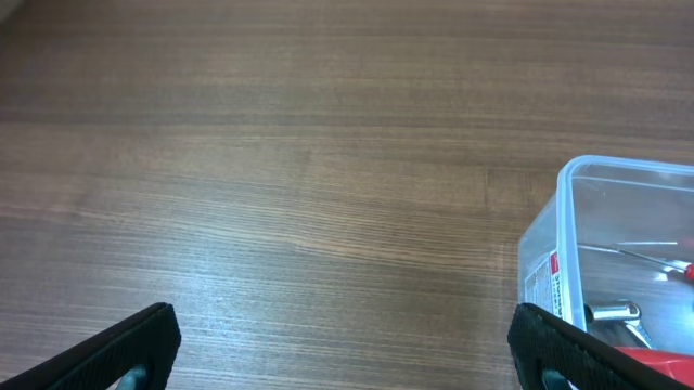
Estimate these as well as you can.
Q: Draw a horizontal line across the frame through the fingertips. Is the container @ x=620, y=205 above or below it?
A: Above.
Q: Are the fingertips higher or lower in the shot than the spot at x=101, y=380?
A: Higher.
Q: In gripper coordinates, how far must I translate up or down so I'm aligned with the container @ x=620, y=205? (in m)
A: Down by 0.031 m.
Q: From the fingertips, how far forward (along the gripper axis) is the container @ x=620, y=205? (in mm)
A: Approx. 128 mm.
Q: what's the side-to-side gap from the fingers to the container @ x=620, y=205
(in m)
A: Right by 0.176 m.
